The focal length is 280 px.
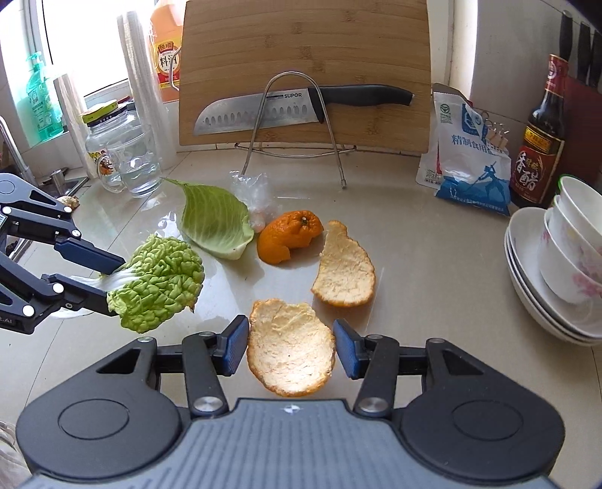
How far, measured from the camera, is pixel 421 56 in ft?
0.868

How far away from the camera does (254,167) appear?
1.357 feet

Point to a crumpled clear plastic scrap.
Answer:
(250, 190)

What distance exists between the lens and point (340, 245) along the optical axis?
0.844 ft

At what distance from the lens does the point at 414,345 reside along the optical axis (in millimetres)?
204

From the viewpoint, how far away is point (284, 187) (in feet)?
1.211

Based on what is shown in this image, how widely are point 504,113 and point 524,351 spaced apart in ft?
1.237

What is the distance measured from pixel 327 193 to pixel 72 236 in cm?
29.1

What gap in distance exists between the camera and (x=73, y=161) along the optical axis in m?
0.537

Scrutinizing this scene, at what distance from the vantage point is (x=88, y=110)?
1.170 feet

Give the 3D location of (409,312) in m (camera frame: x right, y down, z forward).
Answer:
(0.101, 0.047, 0.226)

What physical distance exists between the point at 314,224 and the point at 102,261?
0.632ft

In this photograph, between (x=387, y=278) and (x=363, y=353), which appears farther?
(x=387, y=278)

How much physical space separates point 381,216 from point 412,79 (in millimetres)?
189

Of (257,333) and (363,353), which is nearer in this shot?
(363,353)

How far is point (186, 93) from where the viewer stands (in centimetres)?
33.7

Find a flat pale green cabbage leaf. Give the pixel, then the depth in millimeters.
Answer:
(216, 222), 320 millimeters

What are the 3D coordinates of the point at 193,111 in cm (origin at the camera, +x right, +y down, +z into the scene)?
(-14.3, -21.2, 34.9)

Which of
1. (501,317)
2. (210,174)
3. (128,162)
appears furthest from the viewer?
(210,174)
